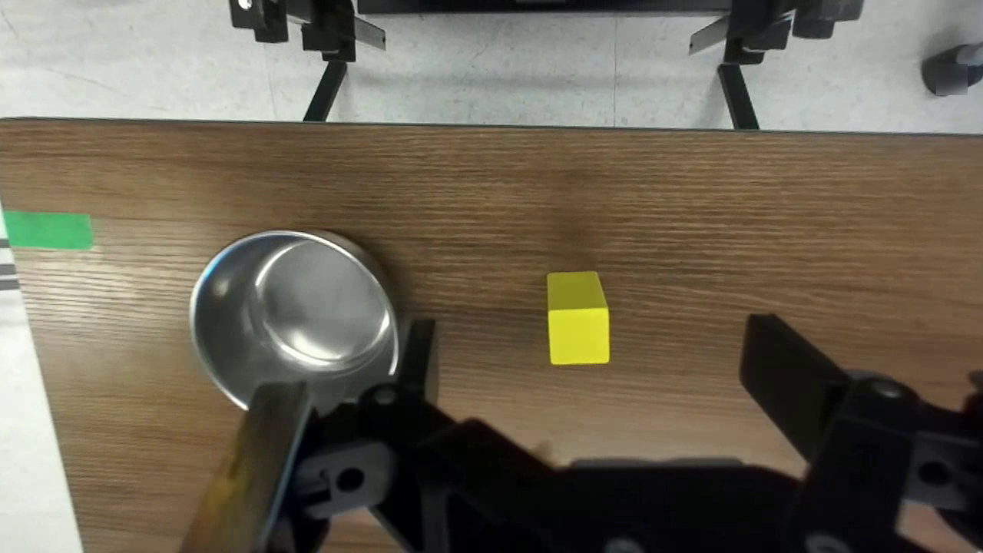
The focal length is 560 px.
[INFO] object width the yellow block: 1in
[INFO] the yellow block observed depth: 12in
